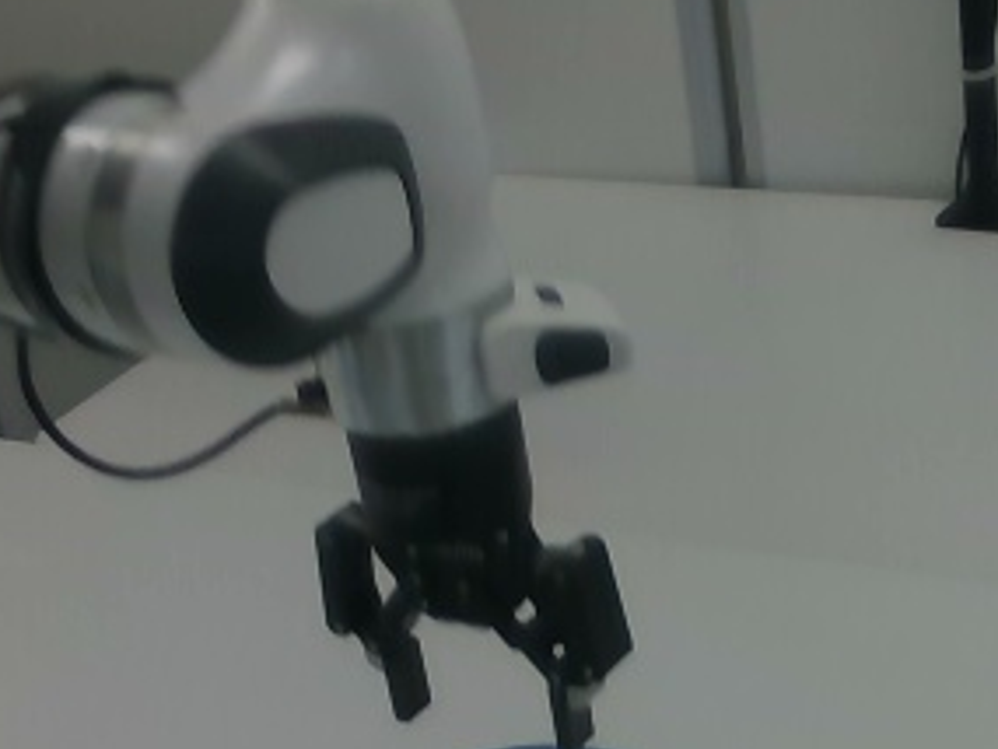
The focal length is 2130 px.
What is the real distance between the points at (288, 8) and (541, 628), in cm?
28.4
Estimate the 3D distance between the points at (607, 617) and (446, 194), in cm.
20.1
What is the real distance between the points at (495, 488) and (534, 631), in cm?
7.0
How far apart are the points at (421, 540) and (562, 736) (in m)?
0.115
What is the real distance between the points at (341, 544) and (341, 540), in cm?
0.2
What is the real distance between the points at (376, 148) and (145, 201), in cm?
8.8
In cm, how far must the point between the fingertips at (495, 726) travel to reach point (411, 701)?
4.5
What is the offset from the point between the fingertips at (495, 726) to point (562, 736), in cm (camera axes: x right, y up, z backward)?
3.3, -0.3, 3.5
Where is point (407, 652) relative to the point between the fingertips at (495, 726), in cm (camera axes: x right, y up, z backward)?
-4.1, 3.4, -0.6
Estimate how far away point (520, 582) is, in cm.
91.9
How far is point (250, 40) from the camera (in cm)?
78.2
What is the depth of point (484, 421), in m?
0.893
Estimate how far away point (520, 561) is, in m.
0.914
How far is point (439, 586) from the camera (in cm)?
94.2
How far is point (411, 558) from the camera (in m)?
0.942
